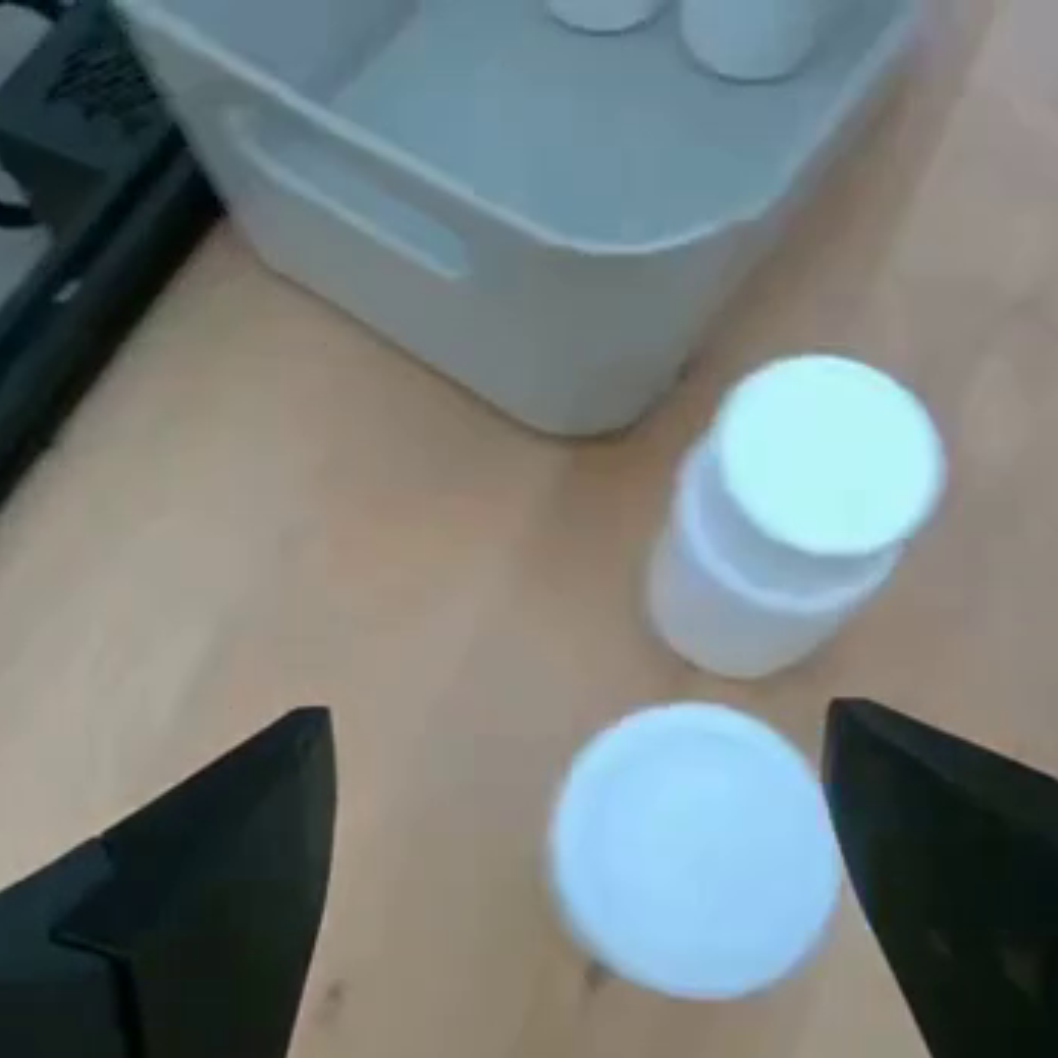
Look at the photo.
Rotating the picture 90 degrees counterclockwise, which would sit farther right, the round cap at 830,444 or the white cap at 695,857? The white cap.
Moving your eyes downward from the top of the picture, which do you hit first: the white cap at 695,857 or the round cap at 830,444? The round cap.
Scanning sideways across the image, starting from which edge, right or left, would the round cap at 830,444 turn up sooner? Right.
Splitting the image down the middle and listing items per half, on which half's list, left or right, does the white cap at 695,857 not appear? Left.
